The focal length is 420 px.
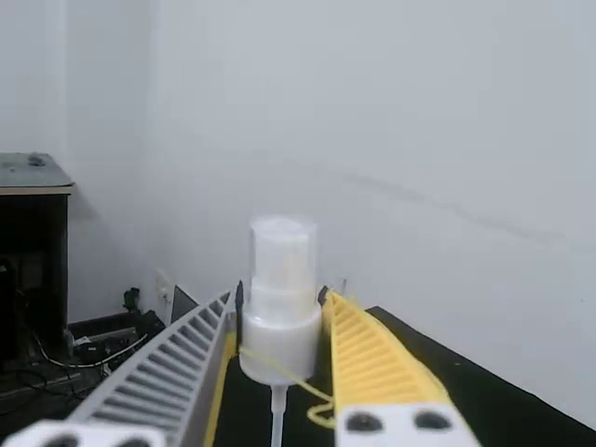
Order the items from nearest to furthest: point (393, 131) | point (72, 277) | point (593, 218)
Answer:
point (593, 218)
point (393, 131)
point (72, 277)

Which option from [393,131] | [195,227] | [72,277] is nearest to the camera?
[393,131]

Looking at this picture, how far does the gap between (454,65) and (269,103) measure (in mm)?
428

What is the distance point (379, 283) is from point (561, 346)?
291 millimetres

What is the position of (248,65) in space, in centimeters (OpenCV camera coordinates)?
(-8.9, -35.5, 98.5)

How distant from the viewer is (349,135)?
2.588ft

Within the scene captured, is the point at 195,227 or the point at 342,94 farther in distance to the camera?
the point at 195,227

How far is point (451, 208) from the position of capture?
65.9 cm

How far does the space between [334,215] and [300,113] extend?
0.23 m

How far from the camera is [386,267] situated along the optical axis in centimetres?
75.9

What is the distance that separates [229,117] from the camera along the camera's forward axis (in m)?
1.06

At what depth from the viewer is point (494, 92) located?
1.940ft

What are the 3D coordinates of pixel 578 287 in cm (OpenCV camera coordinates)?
(37.6, 8.9, 54.5)

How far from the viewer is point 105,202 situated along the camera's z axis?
1573mm

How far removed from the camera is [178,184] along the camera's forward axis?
1284mm

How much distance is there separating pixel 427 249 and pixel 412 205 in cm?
7.7

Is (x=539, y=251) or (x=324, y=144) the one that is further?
(x=324, y=144)

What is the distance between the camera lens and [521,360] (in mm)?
606

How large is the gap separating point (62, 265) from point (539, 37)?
5.333 feet

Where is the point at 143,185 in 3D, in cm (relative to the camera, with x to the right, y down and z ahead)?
(-49.1, -11.1, 145.8)

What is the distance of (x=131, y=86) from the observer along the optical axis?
145.8 cm

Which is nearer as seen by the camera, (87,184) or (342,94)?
(342,94)

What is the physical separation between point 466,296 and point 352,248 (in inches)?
8.88
